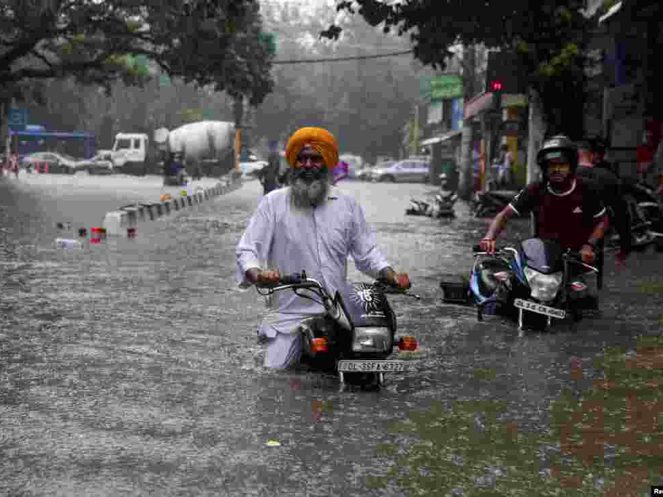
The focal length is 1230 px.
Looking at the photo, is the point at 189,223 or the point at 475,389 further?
the point at 189,223

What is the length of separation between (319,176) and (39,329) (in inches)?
109

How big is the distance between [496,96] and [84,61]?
1754cm

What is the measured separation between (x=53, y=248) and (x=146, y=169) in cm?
5503

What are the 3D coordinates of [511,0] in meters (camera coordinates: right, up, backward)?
(2.69, 3.71, -18.32)

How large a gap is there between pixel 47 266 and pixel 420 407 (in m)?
8.08

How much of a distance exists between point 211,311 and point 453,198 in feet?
55.2

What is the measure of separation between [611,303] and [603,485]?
254 inches

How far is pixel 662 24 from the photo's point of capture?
77.0 ft

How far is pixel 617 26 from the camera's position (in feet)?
81.1

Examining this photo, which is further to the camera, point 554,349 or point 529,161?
point 529,161

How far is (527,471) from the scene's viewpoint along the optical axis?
4870 mm

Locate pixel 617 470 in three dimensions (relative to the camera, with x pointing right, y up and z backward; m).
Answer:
(1.15, -0.89, -4.93)

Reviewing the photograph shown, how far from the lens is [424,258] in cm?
1549

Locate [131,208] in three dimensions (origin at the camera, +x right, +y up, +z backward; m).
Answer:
(-3.52, 0.71, -21.65)

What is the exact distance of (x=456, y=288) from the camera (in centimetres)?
1058

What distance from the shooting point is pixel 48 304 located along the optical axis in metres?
10.0

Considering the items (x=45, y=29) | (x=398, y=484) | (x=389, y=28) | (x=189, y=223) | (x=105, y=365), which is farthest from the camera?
(x=45, y=29)

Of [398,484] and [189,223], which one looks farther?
[189,223]

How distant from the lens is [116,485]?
452 centimetres

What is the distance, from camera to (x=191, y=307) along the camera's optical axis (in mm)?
10127

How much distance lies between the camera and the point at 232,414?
586cm

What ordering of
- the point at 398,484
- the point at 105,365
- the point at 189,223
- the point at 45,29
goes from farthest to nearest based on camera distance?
the point at 45,29, the point at 189,223, the point at 105,365, the point at 398,484
